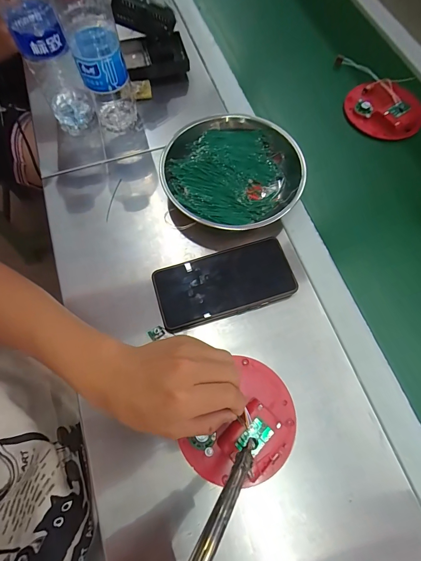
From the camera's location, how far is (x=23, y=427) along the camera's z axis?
0.961 ft

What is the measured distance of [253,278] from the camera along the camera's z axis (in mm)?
359

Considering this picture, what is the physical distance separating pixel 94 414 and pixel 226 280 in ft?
1.88

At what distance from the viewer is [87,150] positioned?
0.51 metres

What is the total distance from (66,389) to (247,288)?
273 mm

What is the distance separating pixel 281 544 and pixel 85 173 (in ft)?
1.89

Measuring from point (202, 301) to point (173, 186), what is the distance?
6.49 inches

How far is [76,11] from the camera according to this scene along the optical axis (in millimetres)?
369

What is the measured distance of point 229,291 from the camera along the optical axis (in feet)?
1.16

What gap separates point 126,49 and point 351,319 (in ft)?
1.82

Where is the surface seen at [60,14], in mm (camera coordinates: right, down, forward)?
(-179, -318, 357)

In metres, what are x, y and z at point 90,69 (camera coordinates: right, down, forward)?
(-0.151, -0.265, 0.376)

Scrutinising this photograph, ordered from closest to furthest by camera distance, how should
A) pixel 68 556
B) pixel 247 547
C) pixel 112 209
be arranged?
pixel 247 547 < pixel 68 556 < pixel 112 209

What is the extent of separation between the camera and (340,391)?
325 mm

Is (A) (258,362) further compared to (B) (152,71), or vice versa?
(B) (152,71)

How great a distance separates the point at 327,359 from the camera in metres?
0.34

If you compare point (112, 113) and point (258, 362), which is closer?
point (258, 362)

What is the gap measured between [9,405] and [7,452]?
0.04 metres

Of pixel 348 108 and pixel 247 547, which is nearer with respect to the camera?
pixel 247 547

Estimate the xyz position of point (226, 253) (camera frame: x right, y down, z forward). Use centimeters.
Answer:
(2.0, -3.3, 37.2)

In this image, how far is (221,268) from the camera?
36.6 centimetres

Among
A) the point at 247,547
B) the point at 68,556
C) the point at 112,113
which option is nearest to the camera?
the point at 247,547

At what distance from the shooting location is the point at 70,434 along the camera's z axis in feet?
1.21
